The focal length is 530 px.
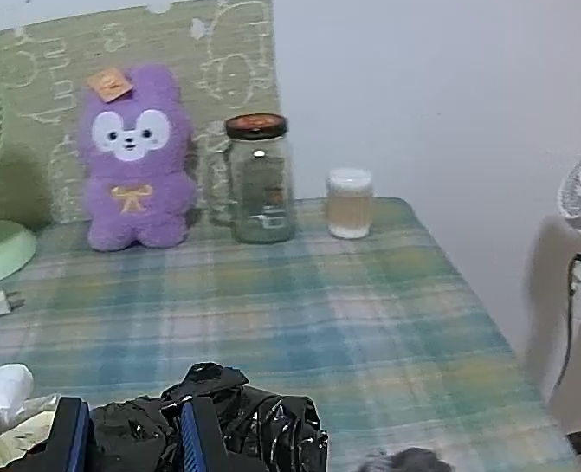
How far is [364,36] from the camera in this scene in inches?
26.25

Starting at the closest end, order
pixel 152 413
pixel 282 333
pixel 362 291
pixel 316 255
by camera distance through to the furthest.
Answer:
pixel 152 413, pixel 282 333, pixel 362 291, pixel 316 255

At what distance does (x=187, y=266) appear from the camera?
0.588 metres

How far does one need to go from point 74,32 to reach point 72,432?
24.60 inches

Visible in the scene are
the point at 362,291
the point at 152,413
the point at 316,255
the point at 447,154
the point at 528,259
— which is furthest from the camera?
the point at 528,259

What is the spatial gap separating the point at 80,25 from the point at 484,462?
2.073 feet

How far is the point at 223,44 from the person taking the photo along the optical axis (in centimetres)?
64.3

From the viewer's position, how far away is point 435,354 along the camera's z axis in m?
0.451

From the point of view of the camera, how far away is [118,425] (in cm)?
11.4

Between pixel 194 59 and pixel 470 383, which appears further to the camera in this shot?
pixel 194 59

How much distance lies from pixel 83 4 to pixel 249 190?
0.312m

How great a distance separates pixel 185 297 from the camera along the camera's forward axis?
0.529 meters

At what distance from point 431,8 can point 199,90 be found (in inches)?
13.28

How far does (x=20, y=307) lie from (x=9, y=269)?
92 millimetres

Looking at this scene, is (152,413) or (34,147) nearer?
(152,413)

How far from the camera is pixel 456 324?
48.8 centimetres

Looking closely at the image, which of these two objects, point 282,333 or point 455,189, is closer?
point 282,333

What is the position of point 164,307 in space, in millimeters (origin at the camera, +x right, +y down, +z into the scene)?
(-124, 70, 515)

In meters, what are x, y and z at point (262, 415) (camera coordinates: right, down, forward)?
(-0.006, 0.043, 0.125)

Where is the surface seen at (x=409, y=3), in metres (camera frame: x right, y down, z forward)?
(0.176, -0.304, 0.657)

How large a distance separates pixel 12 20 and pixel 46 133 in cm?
16.3

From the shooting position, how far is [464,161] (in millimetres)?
764

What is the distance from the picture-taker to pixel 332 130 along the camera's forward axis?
0.714 m
